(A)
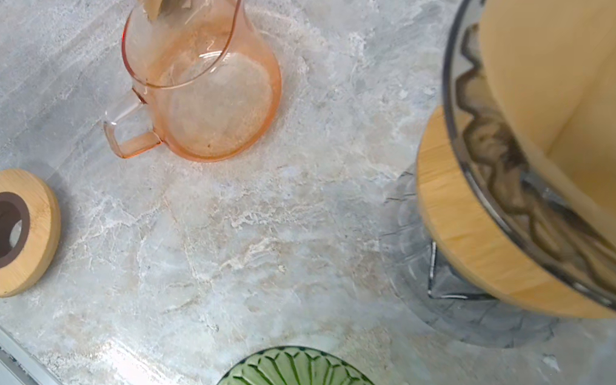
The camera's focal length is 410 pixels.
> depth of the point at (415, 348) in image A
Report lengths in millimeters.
261 mm.
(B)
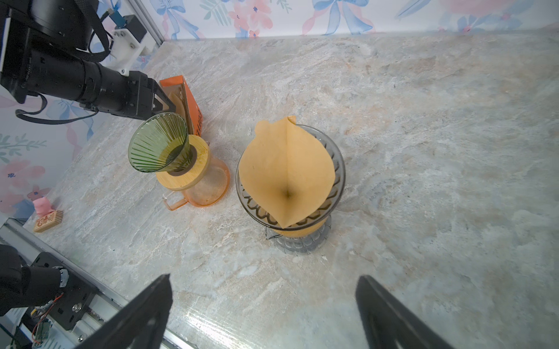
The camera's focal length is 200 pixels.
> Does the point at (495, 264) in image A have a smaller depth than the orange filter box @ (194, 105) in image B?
Yes.
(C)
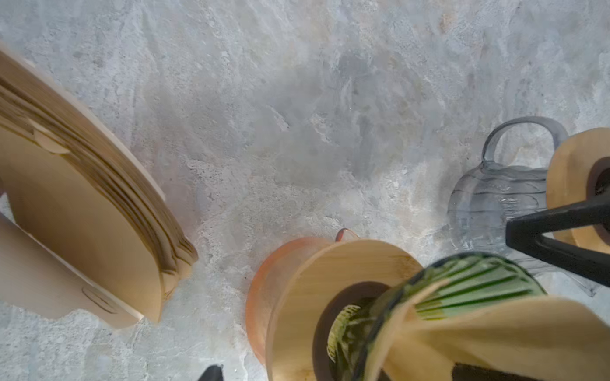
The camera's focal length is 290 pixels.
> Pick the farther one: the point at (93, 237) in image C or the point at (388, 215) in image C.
The point at (388, 215) in image C.
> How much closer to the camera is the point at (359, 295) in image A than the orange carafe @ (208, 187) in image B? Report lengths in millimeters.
117 mm.
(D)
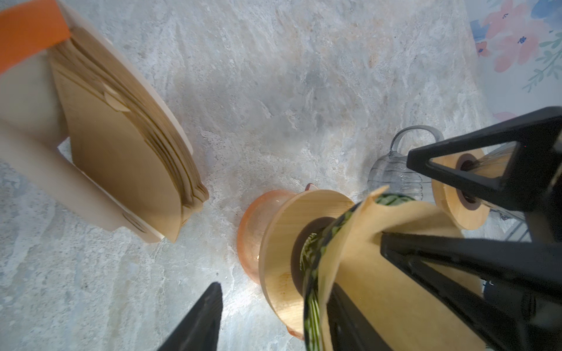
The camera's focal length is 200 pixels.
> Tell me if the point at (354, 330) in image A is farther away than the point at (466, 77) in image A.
Yes.
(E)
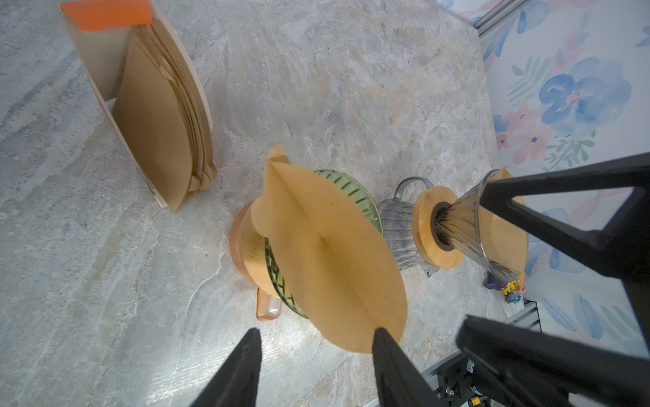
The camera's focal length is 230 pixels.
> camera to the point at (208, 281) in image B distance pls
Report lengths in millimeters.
340 mm.
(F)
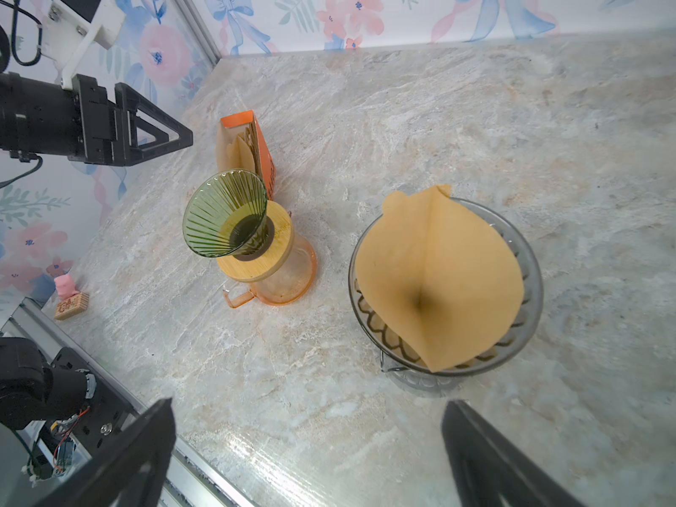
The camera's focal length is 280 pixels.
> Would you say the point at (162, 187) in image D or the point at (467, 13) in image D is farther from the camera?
The point at (467, 13) in image D.
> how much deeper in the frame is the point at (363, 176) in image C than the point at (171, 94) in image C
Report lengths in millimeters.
44 mm.
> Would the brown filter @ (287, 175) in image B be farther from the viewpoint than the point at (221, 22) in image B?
No.
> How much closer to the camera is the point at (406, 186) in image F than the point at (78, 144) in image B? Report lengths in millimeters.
208 mm.
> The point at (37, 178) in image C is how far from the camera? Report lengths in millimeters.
139 mm.
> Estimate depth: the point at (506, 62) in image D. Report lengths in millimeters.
489 mm.
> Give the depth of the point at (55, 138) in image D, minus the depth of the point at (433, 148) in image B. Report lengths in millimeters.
-193 mm.
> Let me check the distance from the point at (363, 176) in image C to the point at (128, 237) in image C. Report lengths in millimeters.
194 mm.
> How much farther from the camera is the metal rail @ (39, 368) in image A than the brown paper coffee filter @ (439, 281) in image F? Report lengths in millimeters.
46 mm.
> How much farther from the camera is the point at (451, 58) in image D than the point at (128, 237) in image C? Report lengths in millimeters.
278 mm.
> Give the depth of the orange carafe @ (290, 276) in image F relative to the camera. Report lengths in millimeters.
384 mm.
